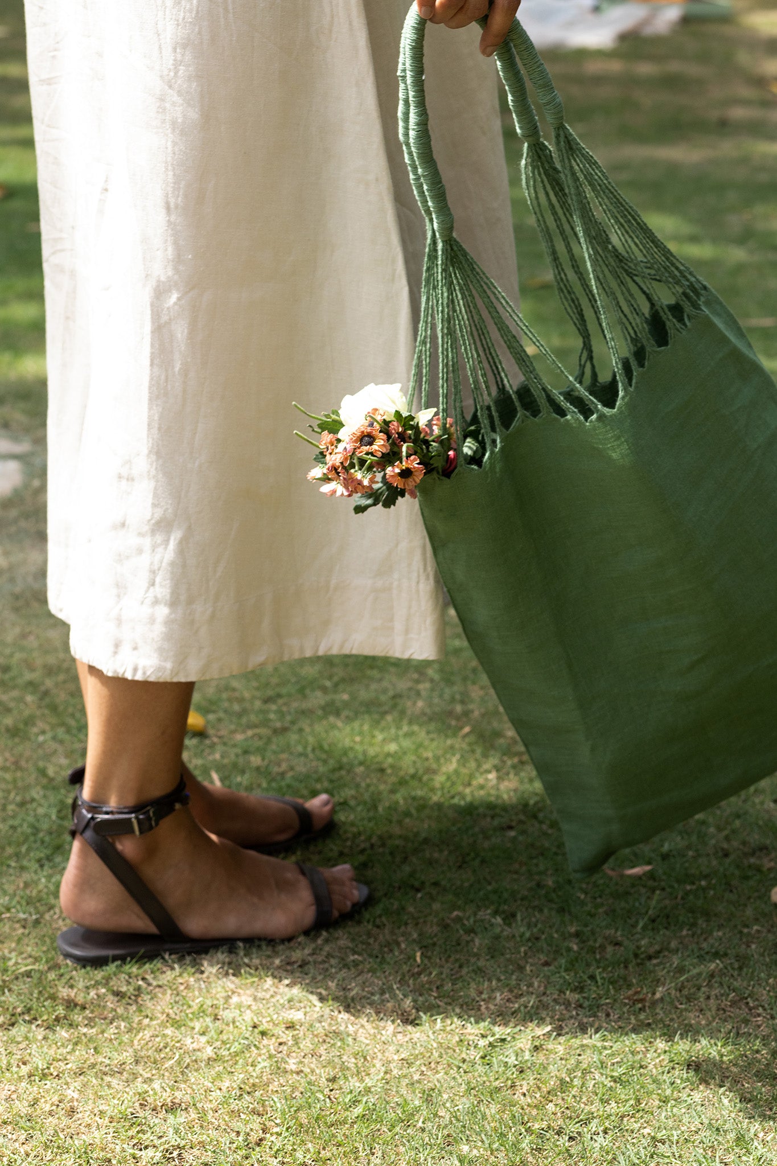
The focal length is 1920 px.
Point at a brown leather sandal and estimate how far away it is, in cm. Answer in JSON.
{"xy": [146, 899], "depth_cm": 164.1}
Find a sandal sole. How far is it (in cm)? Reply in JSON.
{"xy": [151, 945], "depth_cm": 165.8}
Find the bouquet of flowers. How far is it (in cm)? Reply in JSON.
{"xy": [379, 448], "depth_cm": 137.5}
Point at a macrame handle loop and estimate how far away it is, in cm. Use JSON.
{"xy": [420, 128], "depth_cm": 140.0}
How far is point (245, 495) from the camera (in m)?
1.532
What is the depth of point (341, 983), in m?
1.617
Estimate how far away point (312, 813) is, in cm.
183.1
